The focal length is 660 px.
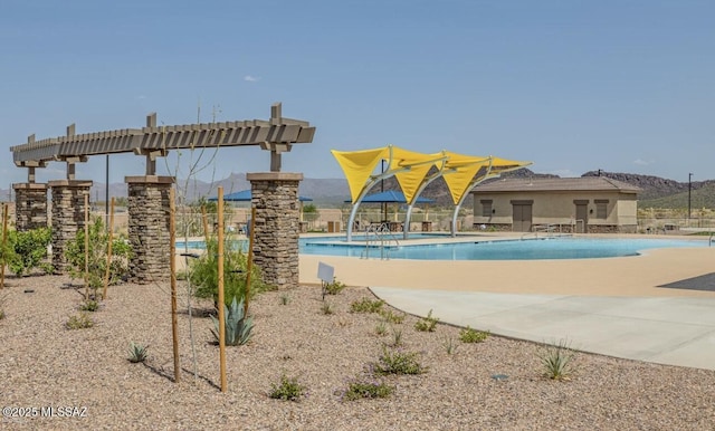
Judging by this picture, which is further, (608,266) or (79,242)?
(608,266)

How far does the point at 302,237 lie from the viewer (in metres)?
33.8

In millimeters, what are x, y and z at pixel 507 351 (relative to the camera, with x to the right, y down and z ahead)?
(1750, 1581, 7711)

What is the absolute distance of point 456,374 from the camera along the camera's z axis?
672 centimetres

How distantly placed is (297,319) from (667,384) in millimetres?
5040

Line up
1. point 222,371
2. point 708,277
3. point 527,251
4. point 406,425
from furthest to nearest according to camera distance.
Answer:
point 527,251 > point 708,277 > point 222,371 > point 406,425

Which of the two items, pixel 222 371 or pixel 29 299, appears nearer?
pixel 222 371

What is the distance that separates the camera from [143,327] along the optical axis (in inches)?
348

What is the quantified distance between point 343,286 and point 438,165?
21.0m

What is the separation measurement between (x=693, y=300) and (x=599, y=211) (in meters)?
29.5

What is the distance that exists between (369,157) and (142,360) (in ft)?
71.9

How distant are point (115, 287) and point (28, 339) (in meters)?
5.10

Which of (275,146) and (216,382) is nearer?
(216,382)

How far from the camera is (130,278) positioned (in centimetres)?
1389

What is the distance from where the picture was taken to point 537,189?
41094 mm

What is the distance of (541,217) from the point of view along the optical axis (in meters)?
41.2

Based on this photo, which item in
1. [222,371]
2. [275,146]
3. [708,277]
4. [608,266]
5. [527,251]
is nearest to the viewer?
[222,371]

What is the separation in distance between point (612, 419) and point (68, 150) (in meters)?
14.8

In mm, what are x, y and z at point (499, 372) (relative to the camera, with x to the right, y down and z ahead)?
(1467, 1616, 6816)

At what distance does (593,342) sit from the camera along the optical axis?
316 inches

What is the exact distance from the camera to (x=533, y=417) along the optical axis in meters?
5.36

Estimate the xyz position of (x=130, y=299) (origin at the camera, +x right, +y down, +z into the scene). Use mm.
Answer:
(-3911, 1451, 11391)

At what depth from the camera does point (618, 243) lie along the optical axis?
31797mm
